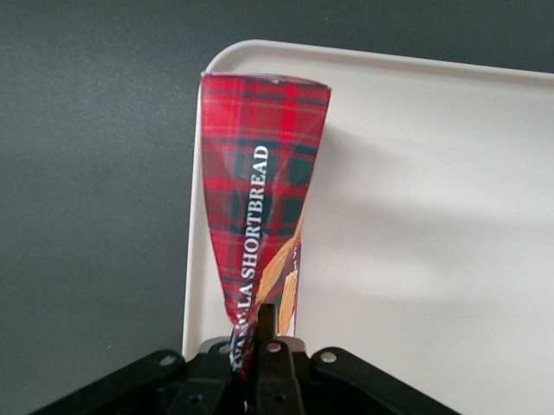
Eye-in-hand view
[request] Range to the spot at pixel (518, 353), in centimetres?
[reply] approx. 23.8cm
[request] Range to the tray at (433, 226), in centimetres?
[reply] approx. 22.3cm
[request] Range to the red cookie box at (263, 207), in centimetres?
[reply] approx. 10.3cm
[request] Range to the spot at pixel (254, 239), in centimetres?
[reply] approx. 10.3cm
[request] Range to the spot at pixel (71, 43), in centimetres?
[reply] approx. 20.3cm
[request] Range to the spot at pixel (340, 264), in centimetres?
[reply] approx. 22.6cm
